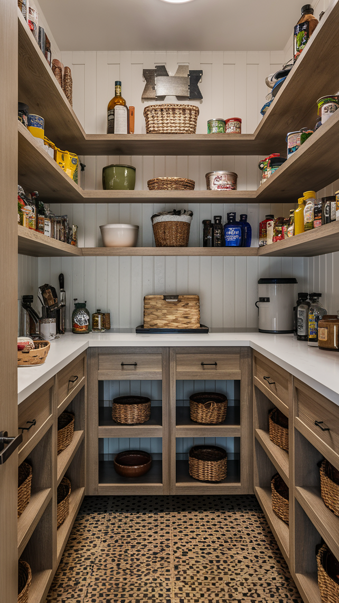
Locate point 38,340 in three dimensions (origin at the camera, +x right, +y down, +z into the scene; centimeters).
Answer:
(-69, 20, 212)

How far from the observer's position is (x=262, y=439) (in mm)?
2112

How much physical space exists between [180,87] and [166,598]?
9.68 feet

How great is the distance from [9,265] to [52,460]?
36.2 inches

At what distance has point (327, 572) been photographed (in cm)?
132

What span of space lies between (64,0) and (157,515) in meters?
2.95

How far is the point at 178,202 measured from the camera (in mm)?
2771

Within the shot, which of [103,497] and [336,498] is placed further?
[103,497]

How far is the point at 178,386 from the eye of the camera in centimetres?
277

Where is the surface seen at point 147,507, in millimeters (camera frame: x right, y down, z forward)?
(-122, 1148, 2258)

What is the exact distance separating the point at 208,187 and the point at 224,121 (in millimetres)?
437

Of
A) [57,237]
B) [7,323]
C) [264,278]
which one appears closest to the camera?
[7,323]

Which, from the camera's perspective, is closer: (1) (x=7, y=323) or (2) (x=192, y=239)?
(1) (x=7, y=323)

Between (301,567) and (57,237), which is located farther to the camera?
(57,237)

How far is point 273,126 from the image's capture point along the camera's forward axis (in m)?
2.35

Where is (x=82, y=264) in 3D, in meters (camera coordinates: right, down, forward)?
(-0.62, -0.26, 2.85)

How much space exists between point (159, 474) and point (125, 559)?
0.64m

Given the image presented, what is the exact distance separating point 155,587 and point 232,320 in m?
1.69

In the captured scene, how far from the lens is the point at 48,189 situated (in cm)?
238

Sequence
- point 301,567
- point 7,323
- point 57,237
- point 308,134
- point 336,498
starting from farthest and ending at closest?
point 57,237, point 308,134, point 301,567, point 336,498, point 7,323

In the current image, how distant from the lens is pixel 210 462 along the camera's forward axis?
2312 millimetres

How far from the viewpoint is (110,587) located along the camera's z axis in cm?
162

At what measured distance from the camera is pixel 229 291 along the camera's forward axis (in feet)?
9.44
